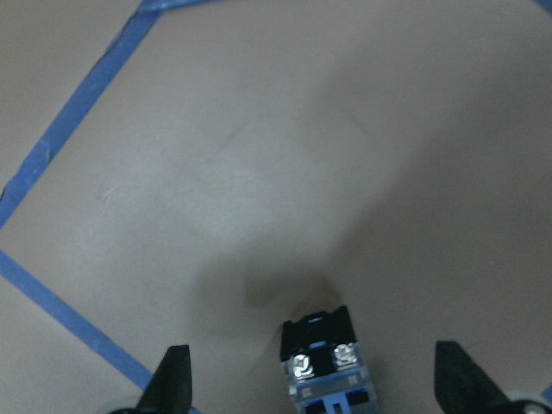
**Question:** How far is the point at [250, 346] from me, looking through this camera?
Options: 18.2 cm | 9.0 cm
**Answer:** 18.2 cm

**Question:** Next, the distance between the point at [326, 121] and the point at [539, 354].
Options: 13.8 cm | 6.7 cm | 28.6 cm
**Answer:** 13.8 cm

**Question:** Compute the depth of the point at [191, 197] in camera coordinates.
Options: 34.3 cm | 17.5 cm
**Answer:** 17.5 cm

**Question:** How far into the scene is the point at [109, 286], counting from the camera?
Options: 71.3 cm | 45.2 cm | 28.7 cm | 18.2 cm
**Answer:** 18.2 cm

**Question:** So how far away from us is the point at [539, 354] in this picture?
Options: 17.4 cm | 77.0 cm | 8.3 cm | 36.6 cm
**Answer:** 17.4 cm

